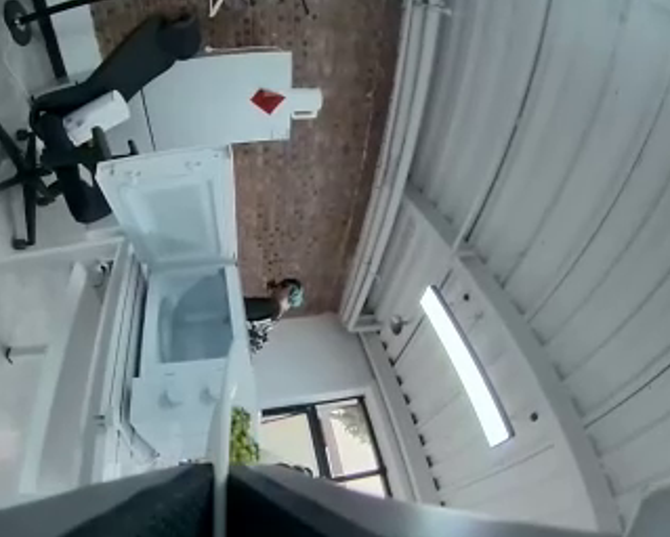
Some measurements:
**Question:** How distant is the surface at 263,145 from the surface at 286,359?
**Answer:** 2.25 meters

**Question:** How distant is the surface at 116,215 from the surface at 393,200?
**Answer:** 2.42 meters

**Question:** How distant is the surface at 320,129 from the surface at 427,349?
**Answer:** 2.11 meters

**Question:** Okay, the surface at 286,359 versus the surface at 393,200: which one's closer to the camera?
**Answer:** The surface at 393,200

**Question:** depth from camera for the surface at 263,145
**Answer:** 2.40 meters

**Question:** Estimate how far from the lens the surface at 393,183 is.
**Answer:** 2.66 meters

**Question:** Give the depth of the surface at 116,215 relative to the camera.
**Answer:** 0.49 meters

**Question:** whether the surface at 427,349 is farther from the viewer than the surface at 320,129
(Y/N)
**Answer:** Y

